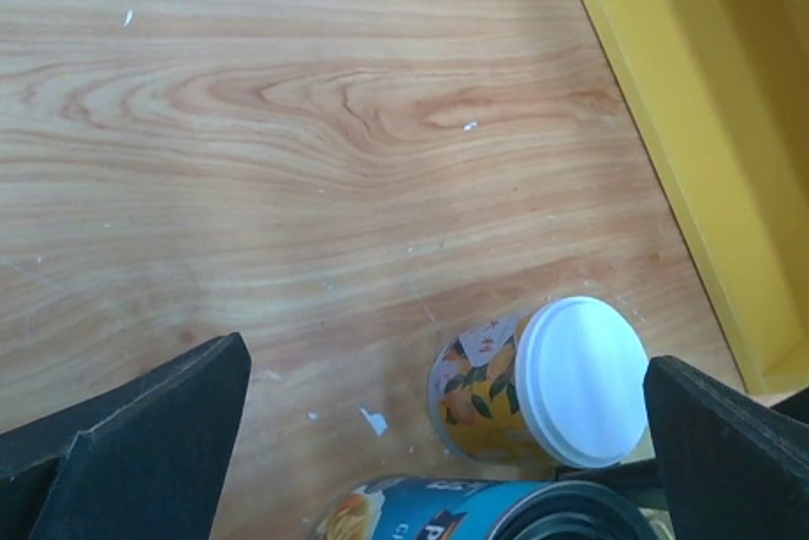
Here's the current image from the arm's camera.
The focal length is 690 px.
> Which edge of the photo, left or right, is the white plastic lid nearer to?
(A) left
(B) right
B
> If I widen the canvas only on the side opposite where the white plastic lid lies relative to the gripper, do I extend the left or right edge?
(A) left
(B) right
A
